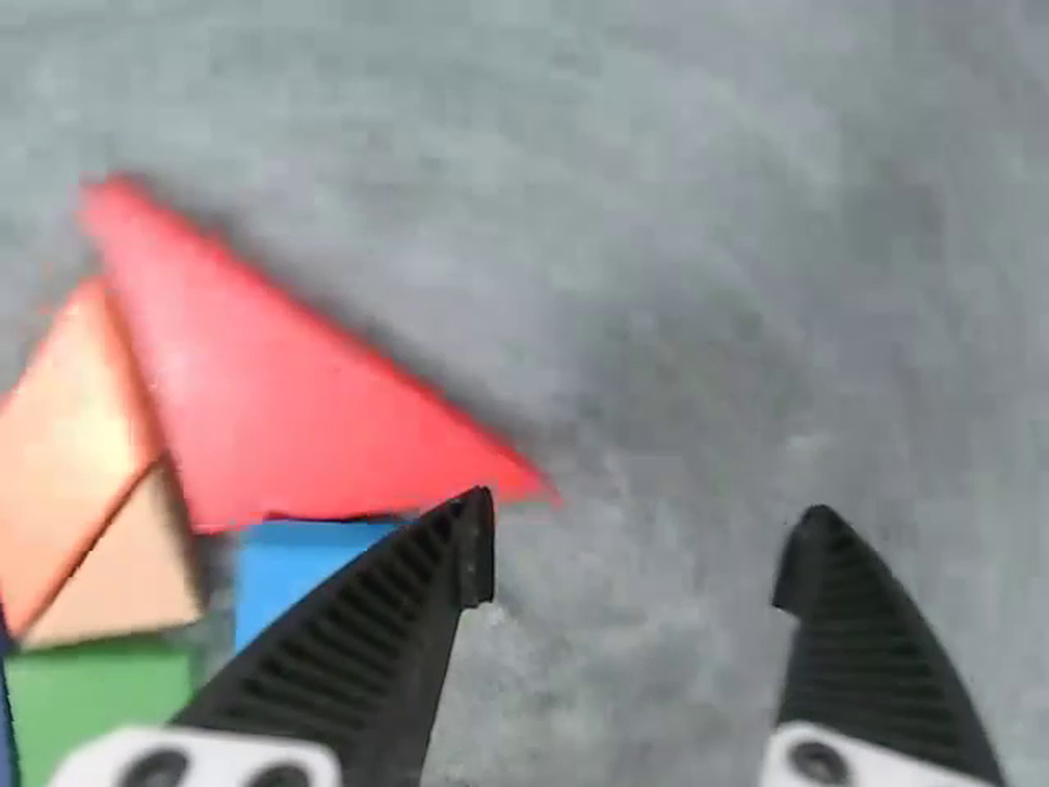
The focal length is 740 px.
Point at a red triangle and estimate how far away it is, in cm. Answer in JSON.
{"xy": [289, 418], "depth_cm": 14.3}
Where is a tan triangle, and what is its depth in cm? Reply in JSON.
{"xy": [133, 582], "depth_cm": 14.8}
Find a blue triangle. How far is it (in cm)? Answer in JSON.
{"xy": [286, 558], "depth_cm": 15.0}
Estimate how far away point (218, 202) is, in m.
0.14
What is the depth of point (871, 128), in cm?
15.3
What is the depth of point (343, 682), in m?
0.09
